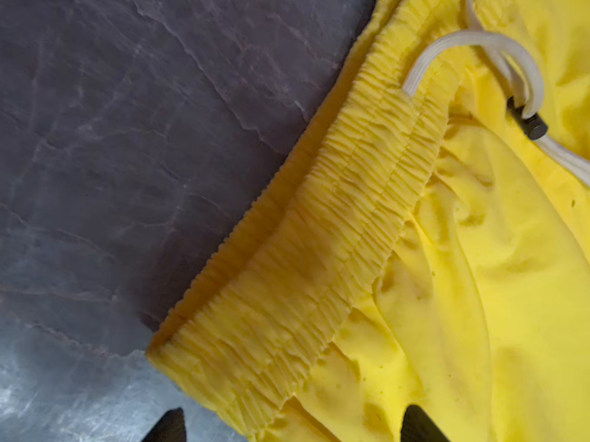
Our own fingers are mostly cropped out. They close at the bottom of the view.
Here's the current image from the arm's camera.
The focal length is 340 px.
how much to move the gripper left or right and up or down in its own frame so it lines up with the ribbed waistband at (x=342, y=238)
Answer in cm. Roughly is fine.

Right 2 cm, up 3 cm.

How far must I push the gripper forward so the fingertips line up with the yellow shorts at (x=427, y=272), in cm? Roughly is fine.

6 cm.

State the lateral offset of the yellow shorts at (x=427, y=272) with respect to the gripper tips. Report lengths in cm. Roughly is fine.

Right 6 cm.

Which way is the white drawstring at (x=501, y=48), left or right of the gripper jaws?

Right.

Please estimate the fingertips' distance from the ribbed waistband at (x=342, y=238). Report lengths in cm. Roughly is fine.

6 cm.

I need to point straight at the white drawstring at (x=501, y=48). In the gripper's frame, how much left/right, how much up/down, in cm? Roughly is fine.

Right 9 cm, up 9 cm.

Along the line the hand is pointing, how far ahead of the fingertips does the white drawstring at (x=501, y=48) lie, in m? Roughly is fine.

0.10 m.

